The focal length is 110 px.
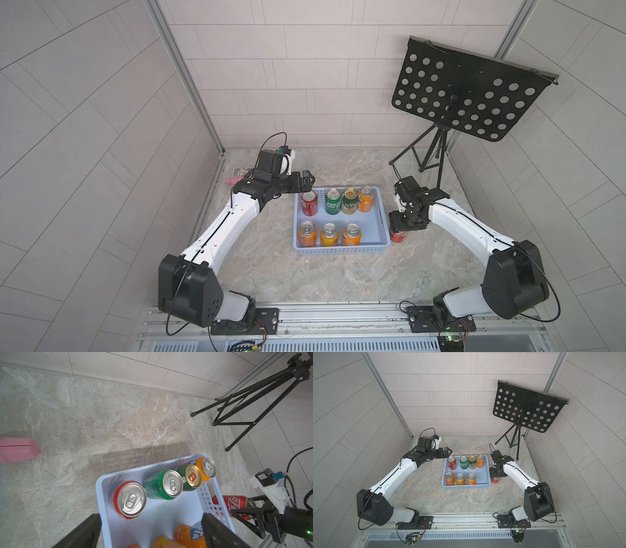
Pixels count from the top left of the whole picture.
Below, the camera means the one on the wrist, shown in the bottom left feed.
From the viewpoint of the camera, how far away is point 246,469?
0.589 metres

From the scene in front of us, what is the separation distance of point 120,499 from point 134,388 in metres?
0.378

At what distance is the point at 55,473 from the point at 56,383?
23.6 cm

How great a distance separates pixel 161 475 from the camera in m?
0.237

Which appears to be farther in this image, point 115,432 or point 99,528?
point 115,432

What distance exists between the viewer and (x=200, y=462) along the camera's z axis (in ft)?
0.957

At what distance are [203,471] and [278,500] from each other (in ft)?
0.580

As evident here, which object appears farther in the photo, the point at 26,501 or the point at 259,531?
the point at 259,531

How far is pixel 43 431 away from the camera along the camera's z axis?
0.849 ft

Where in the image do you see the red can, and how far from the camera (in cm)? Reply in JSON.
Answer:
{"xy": [129, 499], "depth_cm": 19.0}

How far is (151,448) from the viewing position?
0.370m

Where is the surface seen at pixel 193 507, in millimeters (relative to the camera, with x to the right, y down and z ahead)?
(144, 168, 374)

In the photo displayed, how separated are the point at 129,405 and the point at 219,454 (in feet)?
1.494

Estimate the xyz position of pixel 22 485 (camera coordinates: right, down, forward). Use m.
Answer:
(-0.261, 0.057, 0.219)

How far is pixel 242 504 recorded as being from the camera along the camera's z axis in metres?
0.315

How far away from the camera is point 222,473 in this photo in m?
0.497

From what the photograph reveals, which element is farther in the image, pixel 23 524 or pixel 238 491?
pixel 238 491

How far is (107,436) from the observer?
31.9 cm
